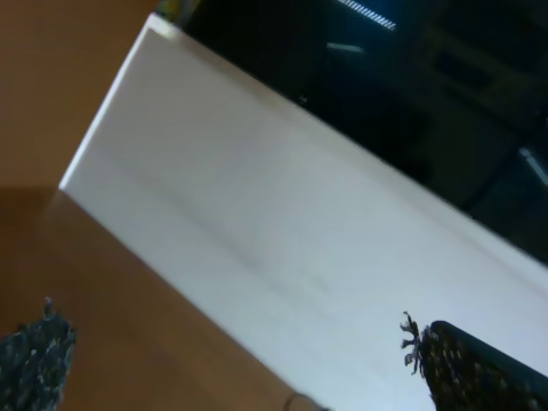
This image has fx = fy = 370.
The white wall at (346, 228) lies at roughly 59.3 centimeters from the camera.
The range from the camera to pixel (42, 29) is 50.0 centimeters.
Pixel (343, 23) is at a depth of 110.8 centimeters.
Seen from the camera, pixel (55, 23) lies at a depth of 51.2 centimeters.
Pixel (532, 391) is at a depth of 6.5 centimeters.
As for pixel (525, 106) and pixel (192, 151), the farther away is pixel (525, 106).
